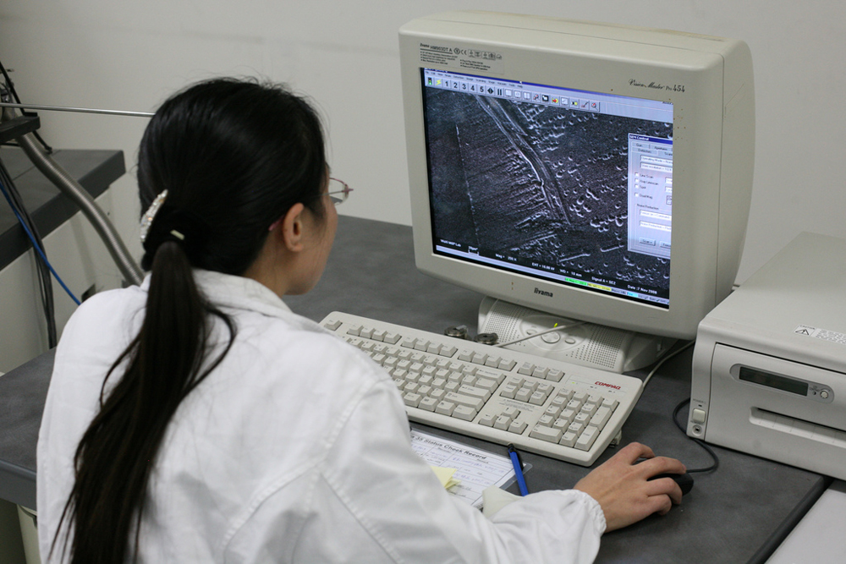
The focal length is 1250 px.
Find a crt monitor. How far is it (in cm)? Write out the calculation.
Pixel: (578, 169)
Edge pixels: (403, 85), (740, 245)
Size in the image = √((740 − 403)² + (245 − 85)²) = 373 px
Real size ≈ 50.6 cm
Distance = focal length × real size ÷ size in the image = 1250 × 50.6 ÷ 373 = 169.6 cm
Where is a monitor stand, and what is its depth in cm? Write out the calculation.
Pixel: (570, 339)
Edge pixels: (479, 317), (658, 358)
Size in the image = √((658 − 479)² + (358 − 317)²) = 184 px
Real size ≈ 26.4 cm
Distance = focal length × real size ÷ size in the image = 1250 × 26.4 ÷ 184 = 179.3 cm
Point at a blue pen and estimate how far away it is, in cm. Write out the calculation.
Pixel: (518, 469)
Edge pixels: (511, 444), (525, 495)
Size in the image = √((525 − 511)² + (495 − 444)²) = 53 px
Real size ≈ 6.5 cm
Distance = focal length × real size ÷ size in the image = 1250 × 6.5 ÷ 53 = 153.3 cm
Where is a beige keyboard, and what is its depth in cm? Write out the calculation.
Pixel: (497, 391)
Edge pixels: (321, 322), (621, 426)
Size in the image = √((621 − 321)² + (426 − 322)²) = 318 px
Real size ≈ 42.1 cm
Distance = focal length × real size ÷ size in the image = 1250 × 42.1 ÷ 318 = 165.5 cm
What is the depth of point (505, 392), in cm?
166.3
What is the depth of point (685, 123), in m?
1.56
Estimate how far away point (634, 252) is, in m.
1.69
